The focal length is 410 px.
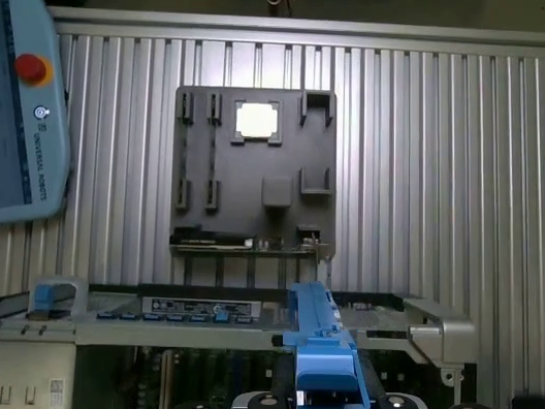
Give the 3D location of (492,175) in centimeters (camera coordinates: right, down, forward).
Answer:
(29.2, -3.9, 52.4)

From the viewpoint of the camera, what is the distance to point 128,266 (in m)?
0.506

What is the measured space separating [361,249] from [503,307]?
19.9 cm

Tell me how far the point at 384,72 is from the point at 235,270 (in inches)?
12.73

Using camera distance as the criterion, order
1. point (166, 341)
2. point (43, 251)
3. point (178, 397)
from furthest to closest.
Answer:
point (43, 251), point (178, 397), point (166, 341)

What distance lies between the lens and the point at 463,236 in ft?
1.689

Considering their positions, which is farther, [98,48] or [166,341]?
[98,48]

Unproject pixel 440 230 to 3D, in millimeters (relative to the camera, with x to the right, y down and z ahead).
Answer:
(217, 34, 515)

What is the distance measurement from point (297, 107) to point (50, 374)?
386 mm

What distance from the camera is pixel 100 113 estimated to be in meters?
0.529

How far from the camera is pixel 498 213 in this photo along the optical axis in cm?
51.8

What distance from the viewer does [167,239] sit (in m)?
0.510

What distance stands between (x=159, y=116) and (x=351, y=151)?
0.250 metres

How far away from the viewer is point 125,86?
1.736 ft

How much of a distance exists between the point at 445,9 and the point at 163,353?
1.496m

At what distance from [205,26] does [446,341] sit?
1.539 ft

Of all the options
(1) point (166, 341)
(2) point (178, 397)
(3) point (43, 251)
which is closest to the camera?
(1) point (166, 341)

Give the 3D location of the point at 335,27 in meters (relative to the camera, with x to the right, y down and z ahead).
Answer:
(0.085, -0.237, 0.542)

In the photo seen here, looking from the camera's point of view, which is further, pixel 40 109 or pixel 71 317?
pixel 40 109

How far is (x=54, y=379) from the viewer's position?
1.117ft

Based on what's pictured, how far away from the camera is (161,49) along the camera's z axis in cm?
53.5

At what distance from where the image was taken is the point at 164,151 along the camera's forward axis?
52.4 cm

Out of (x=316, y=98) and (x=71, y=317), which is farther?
(x=316, y=98)
